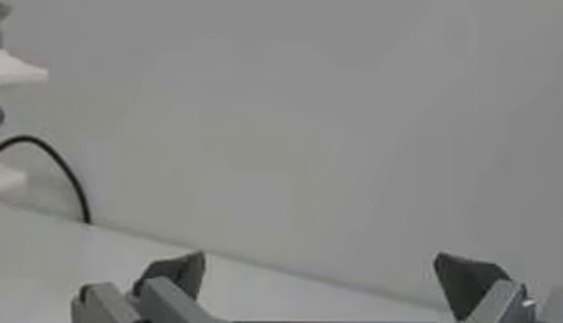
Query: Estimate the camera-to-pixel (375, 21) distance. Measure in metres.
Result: 0.553
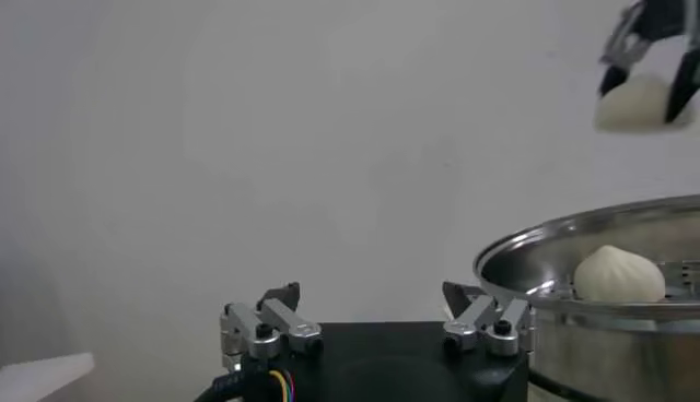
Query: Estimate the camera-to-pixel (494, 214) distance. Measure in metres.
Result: 0.633
